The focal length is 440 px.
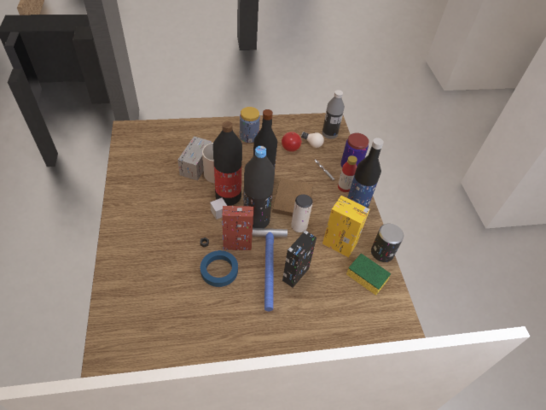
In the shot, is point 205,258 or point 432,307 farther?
point 432,307

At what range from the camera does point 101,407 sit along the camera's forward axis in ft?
2.614

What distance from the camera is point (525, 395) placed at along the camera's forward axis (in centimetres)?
179.8

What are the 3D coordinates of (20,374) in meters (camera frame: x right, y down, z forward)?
(-0.977, 0.656, 1.720)

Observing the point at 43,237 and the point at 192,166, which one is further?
the point at 43,237

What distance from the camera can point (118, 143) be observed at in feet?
5.347

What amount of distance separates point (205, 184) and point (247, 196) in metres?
0.274

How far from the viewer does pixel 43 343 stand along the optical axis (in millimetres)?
1800

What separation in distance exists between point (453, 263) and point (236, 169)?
135.4cm

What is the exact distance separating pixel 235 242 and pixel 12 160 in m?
1.738

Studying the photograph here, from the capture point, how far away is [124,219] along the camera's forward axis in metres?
1.415

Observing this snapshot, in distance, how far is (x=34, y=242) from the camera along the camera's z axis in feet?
6.892

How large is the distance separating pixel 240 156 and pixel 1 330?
1308 mm

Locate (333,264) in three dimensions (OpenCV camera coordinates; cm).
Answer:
(18.4, 18.2, 136.0)

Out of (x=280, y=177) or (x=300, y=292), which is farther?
(x=280, y=177)

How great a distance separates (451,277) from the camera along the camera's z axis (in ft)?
6.999

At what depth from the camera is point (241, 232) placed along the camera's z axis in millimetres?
1298
